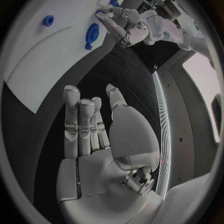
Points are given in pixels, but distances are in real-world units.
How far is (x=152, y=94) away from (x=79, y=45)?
1823 mm

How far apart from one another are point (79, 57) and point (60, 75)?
9.1cm

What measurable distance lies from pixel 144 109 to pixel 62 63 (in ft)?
4.099

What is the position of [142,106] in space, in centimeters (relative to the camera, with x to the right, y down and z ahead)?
(60.5, -8.5, 108.0)

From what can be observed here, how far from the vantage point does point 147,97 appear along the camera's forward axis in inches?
50.14

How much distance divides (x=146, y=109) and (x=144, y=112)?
0.350ft

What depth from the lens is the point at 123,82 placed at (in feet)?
3.435

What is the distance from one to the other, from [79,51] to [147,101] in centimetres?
140.9

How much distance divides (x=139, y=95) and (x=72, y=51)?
1.222 meters

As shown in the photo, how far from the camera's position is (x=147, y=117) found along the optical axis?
1050 millimetres

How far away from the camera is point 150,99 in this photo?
4.408ft

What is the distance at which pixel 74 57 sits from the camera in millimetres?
151

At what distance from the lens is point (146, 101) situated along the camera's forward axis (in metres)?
1.203

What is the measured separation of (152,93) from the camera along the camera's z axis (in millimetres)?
1524

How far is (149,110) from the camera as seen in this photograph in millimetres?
1166

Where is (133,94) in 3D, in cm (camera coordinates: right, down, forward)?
(41.5, -25.8, 106.9)

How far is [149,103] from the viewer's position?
4.041 feet

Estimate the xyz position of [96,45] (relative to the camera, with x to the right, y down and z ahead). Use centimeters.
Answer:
(-6.7, -26.0, 23.3)
